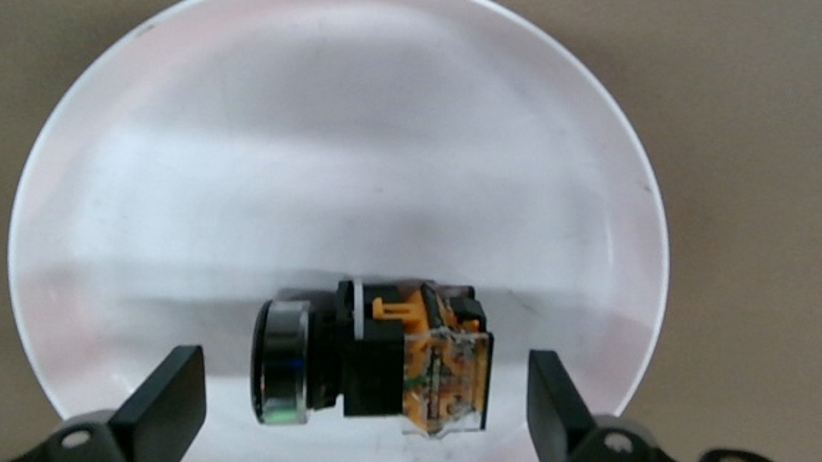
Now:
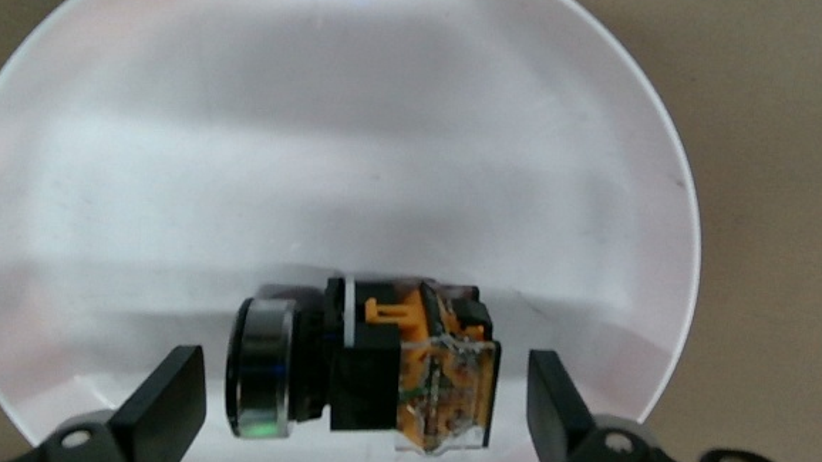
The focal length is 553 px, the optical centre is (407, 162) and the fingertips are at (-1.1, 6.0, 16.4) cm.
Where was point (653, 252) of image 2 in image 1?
[628, 251]
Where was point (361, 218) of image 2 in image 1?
[367, 226]
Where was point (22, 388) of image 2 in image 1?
[64, 379]
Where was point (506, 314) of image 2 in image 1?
[500, 311]
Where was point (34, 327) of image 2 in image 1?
[76, 326]
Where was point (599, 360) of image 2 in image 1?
[584, 350]
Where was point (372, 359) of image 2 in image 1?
[379, 351]
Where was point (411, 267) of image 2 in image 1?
[413, 270]
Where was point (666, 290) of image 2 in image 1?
[640, 286]
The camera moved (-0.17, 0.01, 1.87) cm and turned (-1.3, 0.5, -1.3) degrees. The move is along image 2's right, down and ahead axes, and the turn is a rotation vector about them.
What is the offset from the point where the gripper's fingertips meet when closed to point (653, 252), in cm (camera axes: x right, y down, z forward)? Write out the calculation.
In image 1: (628, 251)
Lens distortion: small
Without the rotation = (628, 251) rotated by (1.3, -0.5, 1.3) degrees = (620, 243)
Disparity in x = 620 − 653 = -33 px
Pixels from centre = 620 − 407 = 213 px
Depth = (focal length × move right − pixels from centre × move ahead) / disparity = (553 × (-0.17) − 213 × 1.87) / (-33) = (-94.01 − 398.31) / (-33) = -492.32 / (-33) = 14.9 cm
Right of the camera = (x − centre x) × depth / focal length = (653 − 407) × 14.9 / 553 = 6.6 cm
Down from the camera = (y − centre y) × depth / focal length = (252 − 162) × 14.9 / 553 = 2.4 cm
Offset = (right, down, depth) − fingertips = (6.6, 2.4, 14.9) − (-1.1, 6.0, 16.4) = (7.7, -3.6, -1.5) cm
Between the fingers? no
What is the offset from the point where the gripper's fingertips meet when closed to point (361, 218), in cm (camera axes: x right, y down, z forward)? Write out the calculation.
In image 1: (367, 226)
Lens distortion: small
Without the rotation = (367, 226) rotated by (1.3, -0.5, 1.3) degrees = (361, 212)
Disparity in y = 212 − 218 = -6 px, too small to triangulate
Estimated depth ≈ 15.1 cm
Right of the camera = (x − centre x) × depth / focal length = (361 − 407) × 15.1 / 553 = -1.3 cm
Down from the camera = (y − centre y) × depth / focal length = (218 − 162) × 15.1 / 553 = 1.5 cm
Offset = (right, down, depth) − fingertips = (-1.3, 1.5, 15.1) − (-1.1, 6.0, 16.4) = (-0.2, -4.5, -1.3) cm
Between the fingers? no
